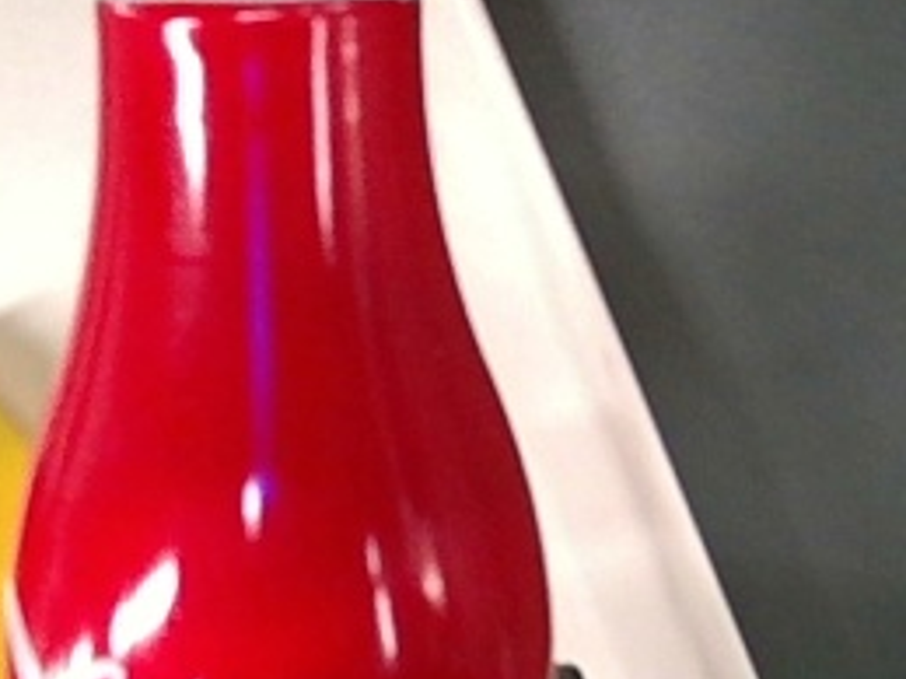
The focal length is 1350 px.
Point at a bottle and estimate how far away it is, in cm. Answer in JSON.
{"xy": [278, 516], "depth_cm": 10.1}
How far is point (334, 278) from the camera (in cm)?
10.2
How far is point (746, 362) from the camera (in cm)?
21.5
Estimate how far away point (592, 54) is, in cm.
21.2
